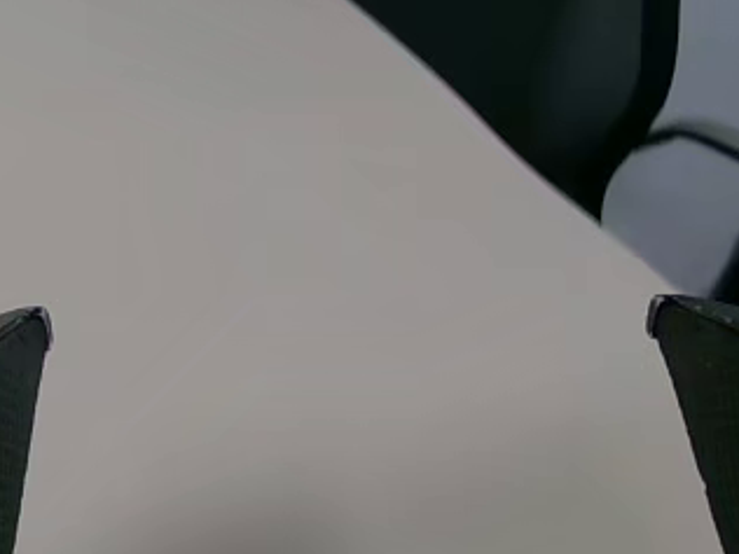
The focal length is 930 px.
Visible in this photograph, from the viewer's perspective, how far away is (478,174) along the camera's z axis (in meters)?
0.320

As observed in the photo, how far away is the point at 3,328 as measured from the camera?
0.087 meters

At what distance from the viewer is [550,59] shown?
83.9cm

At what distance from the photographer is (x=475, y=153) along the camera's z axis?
33.5 cm
